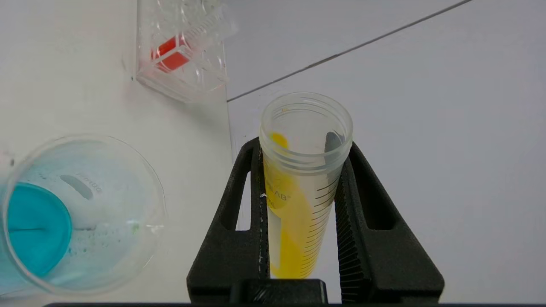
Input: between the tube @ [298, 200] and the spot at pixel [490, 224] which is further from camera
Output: The spot at pixel [490, 224]
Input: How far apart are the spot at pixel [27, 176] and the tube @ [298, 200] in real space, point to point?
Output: 20.0 cm
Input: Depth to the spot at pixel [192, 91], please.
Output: 36.2 cm
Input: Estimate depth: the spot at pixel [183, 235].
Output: 31.6 cm
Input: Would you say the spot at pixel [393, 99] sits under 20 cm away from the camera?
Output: No
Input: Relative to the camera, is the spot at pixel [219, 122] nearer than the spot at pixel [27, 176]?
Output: No
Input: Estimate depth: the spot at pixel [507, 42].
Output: 29.4 cm
